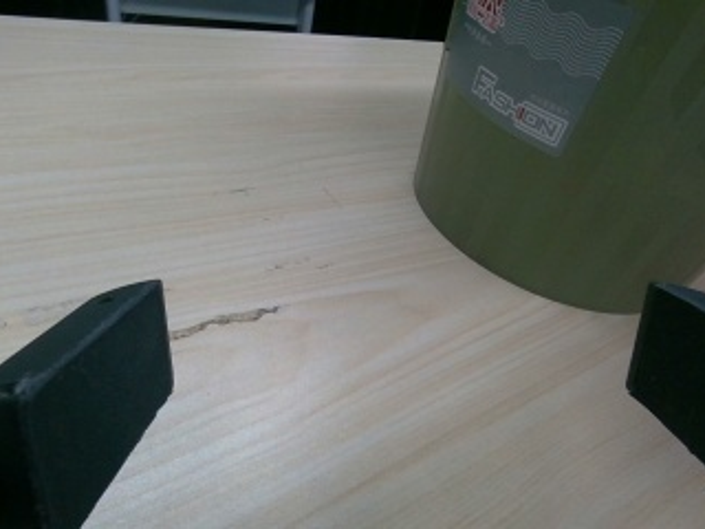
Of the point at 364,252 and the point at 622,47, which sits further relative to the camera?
the point at 364,252

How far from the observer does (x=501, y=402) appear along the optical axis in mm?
172

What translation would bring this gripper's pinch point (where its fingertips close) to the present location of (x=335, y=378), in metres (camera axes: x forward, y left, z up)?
(0.053, 0.017, -0.033)

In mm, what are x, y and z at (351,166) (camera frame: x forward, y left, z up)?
(284, 1, 58)

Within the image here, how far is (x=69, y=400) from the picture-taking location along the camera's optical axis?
0.06m

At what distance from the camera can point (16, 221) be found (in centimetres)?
19.1

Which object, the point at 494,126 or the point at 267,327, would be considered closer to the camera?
the point at 267,327

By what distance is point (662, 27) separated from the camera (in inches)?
5.88

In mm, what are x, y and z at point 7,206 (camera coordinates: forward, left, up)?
(197, 143, 24)

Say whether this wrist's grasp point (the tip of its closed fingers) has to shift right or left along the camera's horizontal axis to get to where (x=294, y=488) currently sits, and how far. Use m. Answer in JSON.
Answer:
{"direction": "left", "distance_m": 0.028}

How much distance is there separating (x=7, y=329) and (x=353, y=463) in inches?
4.66

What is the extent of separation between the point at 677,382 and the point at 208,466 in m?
0.12

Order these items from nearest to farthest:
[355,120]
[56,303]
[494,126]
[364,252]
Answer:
[56,303] < [494,126] < [364,252] < [355,120]

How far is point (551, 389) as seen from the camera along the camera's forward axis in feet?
0.60

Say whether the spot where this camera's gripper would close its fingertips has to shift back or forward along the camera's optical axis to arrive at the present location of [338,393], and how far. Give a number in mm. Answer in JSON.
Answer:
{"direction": "forward", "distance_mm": 48}

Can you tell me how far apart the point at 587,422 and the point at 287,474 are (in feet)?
0.36

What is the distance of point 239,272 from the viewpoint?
0.20 m

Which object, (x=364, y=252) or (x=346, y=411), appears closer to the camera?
(x=346, y=411)

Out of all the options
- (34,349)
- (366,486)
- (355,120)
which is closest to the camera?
(34,349)

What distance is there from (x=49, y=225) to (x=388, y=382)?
149 mm

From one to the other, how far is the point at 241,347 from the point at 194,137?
154mm

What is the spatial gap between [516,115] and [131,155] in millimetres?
187

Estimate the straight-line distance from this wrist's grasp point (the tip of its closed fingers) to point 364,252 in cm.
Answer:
11.1

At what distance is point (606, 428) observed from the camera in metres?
0.17

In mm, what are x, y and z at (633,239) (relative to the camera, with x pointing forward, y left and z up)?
(195, -116, 10)

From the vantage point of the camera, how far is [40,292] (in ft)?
0.55

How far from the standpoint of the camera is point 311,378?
0.16 m
